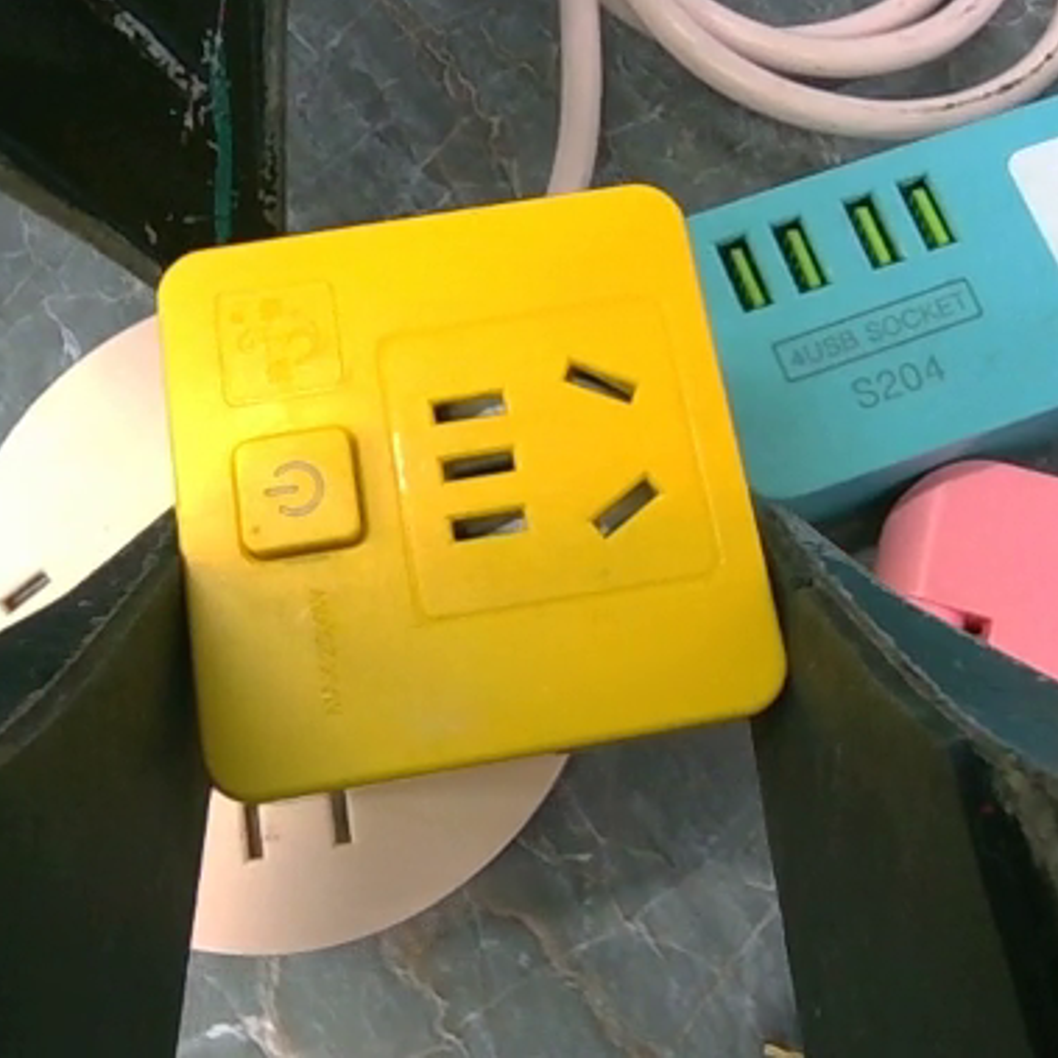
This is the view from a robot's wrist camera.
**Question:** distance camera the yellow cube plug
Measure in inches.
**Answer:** 4.7 in from the camera.

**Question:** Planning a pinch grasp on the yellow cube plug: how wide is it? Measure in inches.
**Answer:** Just about 2.3 in.

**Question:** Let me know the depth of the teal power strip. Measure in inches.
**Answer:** The teal power strip sits about 7.4 in away.

